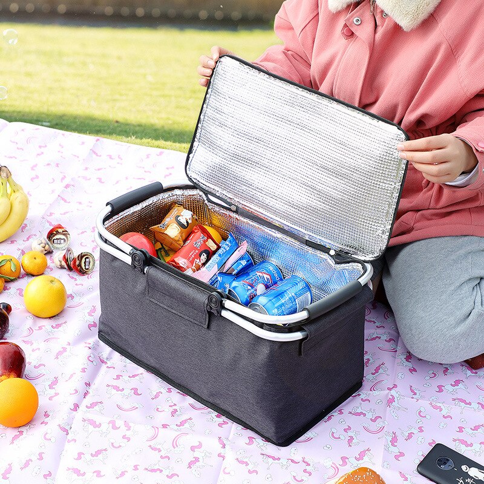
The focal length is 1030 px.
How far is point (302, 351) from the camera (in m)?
1.52
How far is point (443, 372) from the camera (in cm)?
178.2
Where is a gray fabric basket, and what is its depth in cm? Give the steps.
Position in the image: (217, 323)
Endpoints: (217, 411), (302, 87)
Apparent size = sqrt((302 - 217)^2 + (411 - 87)^2) = 335 px
True size: about 53.3 cm
Depth = focal length * true size / apparent size = 1030 * 53.3 / 335 = 163.9 cm
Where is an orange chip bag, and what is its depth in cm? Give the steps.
Position in the image: (175, 227)
Endpoints: (161, 242), (190, 211)
Apparent size = sqrt((190 - 161)^2 + (242 - 211)^2) = 42 px
True size: about 7.5 cm
Depth = focal length * true size / apparent size = 1030 * 7.5 / 42 = 183.9 cm
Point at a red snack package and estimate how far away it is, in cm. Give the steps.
Position in the image: (195, 250)
Endpoints: (177, 268), (210, 235)
Apparent size = sqrt((210 - 177)^2 + (268 - 235)^2) = 47 px
True size: about 8.0 cm
Depth = focal length * true size / apparent size = 1030 * 8.0 / 47 = 175.3 cm
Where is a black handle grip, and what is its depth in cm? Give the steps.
Position in the image: (334, 299)
Endpoints: (309, 314), (360, 284)
Apparent size = sqrt((360 - 309)^2 + (314 - 284)^2) = 59 px
True size: about 8.8 cm
Depth = focal length * true size / apparent size = 1030 * 8.8 / 59 = 153.6 cm
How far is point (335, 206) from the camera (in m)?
1.68
